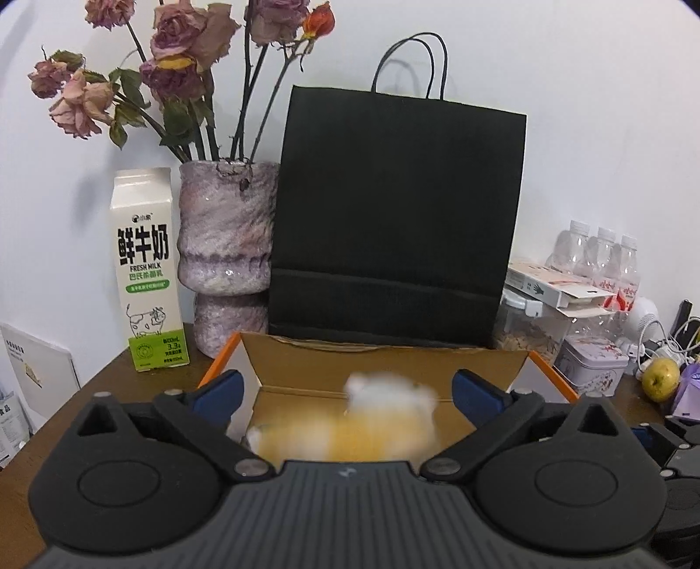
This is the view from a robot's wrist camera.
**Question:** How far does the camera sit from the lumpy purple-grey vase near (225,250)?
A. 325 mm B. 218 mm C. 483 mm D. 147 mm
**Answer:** A. 325 mm

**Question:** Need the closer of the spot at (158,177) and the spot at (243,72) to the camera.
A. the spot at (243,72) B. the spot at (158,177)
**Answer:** B. the spot at (158,177)

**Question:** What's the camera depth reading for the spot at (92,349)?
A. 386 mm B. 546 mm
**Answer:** B. 546 mm

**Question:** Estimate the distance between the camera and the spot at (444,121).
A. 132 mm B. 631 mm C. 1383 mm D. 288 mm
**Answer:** D. 288 mm

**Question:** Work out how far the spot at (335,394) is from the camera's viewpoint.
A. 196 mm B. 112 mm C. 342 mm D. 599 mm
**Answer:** C. 342 mm

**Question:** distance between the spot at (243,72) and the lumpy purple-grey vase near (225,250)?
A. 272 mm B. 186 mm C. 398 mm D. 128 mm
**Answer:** A. 272 mm

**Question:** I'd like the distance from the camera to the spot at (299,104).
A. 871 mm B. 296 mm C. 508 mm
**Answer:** B. 296 mm

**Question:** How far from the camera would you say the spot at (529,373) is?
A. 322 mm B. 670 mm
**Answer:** A. 322 mm

